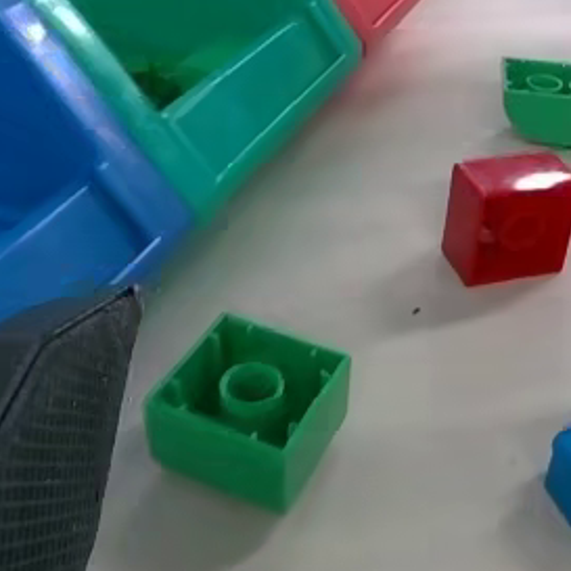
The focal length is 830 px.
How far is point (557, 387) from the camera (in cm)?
20.5
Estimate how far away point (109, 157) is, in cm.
18.6
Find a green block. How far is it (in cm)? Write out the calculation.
Position in the image: (247, 410)
Edges: (215, 486), (277, 330)
Size in the image = √((277 - 215)² + (486 - 330)²) = 168 px
Real size ≈ 3.5 cm
Depth = focal length × real size / size in the image = 830 × 3.5 / 168 = 17.3 cm
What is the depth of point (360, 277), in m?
0.237
